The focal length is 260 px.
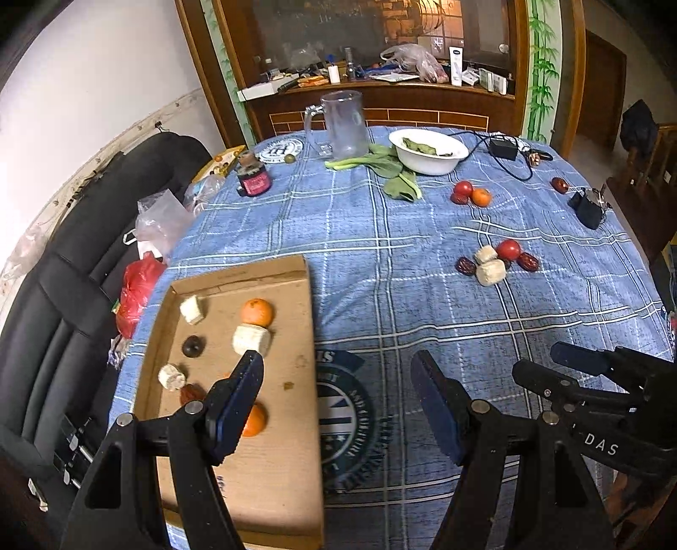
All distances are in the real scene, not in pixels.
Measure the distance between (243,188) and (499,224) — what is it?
464mm

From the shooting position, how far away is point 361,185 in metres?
0.422

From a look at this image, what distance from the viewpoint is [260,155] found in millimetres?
581

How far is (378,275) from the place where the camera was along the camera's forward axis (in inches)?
11.52

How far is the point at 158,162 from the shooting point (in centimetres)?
90.5

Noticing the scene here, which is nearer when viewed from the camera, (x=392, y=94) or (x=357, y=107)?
(x=357, y=107)

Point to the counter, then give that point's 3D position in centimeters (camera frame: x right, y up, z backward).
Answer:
(381, 237), at (6.0, 6.5, -35.0)

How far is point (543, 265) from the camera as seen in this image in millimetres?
275

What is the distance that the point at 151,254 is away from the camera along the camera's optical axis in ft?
2.140

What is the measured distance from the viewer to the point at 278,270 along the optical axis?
31.2 cm

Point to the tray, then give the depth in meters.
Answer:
(292, 466), 0.191 meters

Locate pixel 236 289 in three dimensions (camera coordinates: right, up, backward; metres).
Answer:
(-0.135, -0.006, -0.329)

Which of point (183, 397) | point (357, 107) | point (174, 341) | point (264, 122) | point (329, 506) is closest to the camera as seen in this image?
point (329, 506)

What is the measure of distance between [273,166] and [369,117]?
0.579 meters

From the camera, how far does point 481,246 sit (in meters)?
0.318

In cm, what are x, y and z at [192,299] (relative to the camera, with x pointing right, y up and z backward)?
(-18.6, -1.8, -29.6)

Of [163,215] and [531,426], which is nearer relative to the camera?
[531,426]

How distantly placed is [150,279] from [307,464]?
717mm

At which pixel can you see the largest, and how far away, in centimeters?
(252, 341), 24.5 centimeters

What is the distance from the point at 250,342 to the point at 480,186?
44.7 cm
